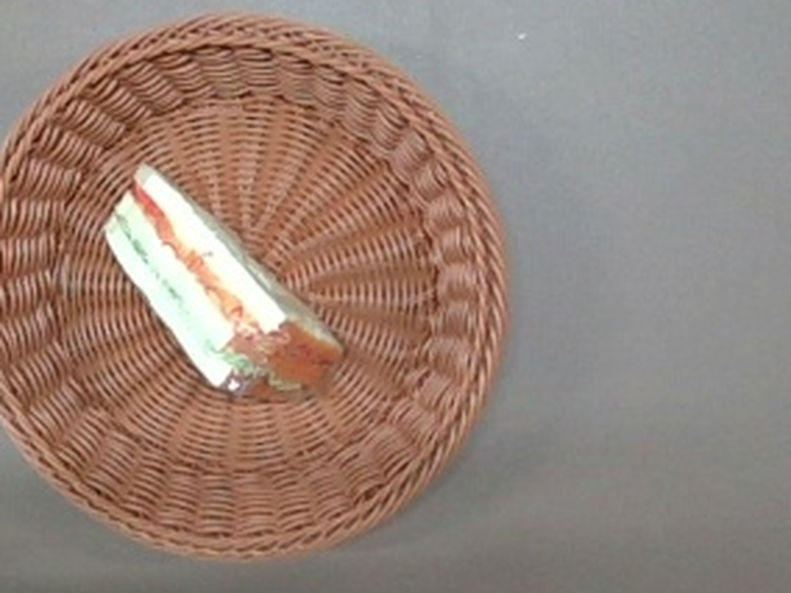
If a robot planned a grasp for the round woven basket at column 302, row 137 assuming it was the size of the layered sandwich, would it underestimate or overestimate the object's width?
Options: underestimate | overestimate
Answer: underestimate
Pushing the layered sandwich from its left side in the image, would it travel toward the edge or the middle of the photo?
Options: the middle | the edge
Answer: the middle
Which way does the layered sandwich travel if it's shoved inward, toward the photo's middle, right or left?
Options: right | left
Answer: right
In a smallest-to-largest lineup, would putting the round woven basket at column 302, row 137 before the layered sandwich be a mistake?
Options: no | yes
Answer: yes
